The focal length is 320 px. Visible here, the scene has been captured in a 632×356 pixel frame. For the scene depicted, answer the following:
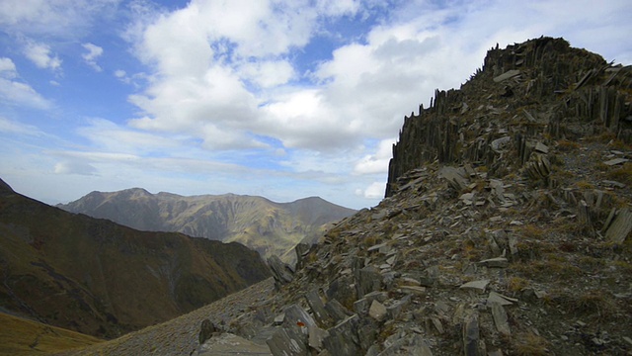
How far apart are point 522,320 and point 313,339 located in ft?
23.5

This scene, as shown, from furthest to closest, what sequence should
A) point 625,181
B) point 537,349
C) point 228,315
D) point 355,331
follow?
point 228,315
point 625,181
point 355,331
point 537,349

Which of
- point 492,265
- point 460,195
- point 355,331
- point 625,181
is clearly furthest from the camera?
point 460,195

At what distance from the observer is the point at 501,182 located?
22422mm

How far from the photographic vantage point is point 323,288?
22141mm

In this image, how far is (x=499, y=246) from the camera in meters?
15.7

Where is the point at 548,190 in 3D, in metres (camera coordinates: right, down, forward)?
(14.09, 0.75, 19.44)

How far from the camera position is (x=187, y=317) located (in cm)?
4475

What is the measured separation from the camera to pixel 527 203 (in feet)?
62.5

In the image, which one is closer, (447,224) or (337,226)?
(447,224)

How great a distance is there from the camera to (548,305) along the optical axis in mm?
11273

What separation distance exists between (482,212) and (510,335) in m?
11.6

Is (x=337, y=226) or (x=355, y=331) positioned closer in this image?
(x=355, y=331)

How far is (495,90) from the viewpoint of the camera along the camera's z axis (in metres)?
38.3

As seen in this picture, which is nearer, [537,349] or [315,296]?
[537,349]

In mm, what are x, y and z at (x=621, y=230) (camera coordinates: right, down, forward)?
(13521, 2337, 14195)

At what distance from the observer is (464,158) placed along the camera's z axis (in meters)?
30.3

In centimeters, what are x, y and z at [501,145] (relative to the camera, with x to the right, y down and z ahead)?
(1582, -274, 2742)

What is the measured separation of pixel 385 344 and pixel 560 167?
18480 millimetres

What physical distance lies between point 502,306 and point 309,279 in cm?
1666

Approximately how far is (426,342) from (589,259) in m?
8.59

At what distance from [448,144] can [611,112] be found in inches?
495

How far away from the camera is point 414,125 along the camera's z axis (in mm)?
43656
